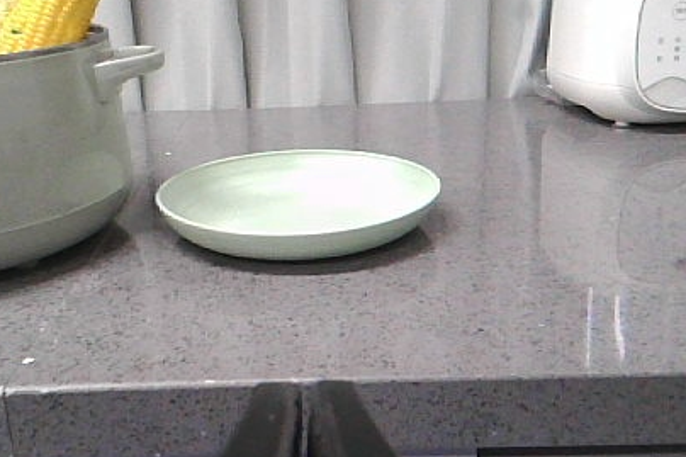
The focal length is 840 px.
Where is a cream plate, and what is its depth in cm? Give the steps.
Location: (291, 204)
Endpoints: (157, 204), (432, 204)
Size in pixels = 432 − 157 = 275 px
Actual size ≈ 18.3 cm
Distance = focal length × actual size / size in pixels = 840 × 18.3 / 275 = 55.9 cm
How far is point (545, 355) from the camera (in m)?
0.410
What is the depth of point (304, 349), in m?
0.422
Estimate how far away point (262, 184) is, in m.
0.643
